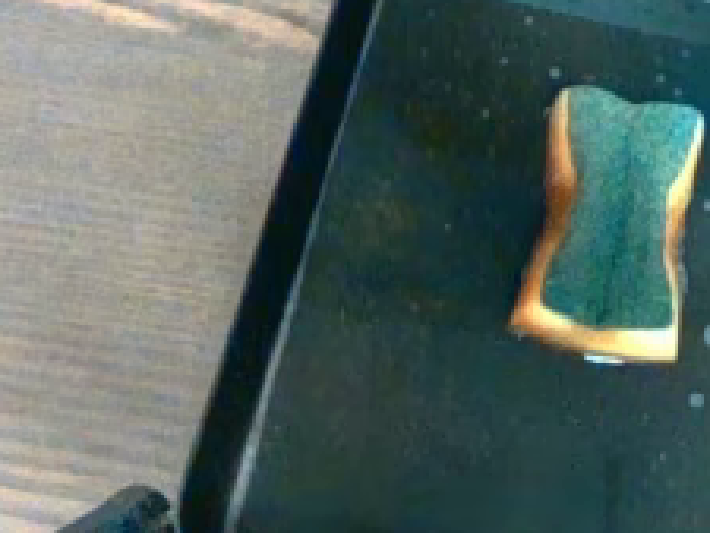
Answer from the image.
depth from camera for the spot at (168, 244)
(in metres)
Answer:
It's about 0.368 metres away.
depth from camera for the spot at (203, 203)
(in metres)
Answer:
It's about 0.373 metres away.
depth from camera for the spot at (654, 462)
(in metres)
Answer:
It's about 0.330 metres away.
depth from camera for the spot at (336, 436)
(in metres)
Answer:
It's about 0.339 metres away.
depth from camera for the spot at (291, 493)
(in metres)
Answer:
It's about 0.333 metres away.
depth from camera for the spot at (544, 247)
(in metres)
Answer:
It's about 0.339 metres away.
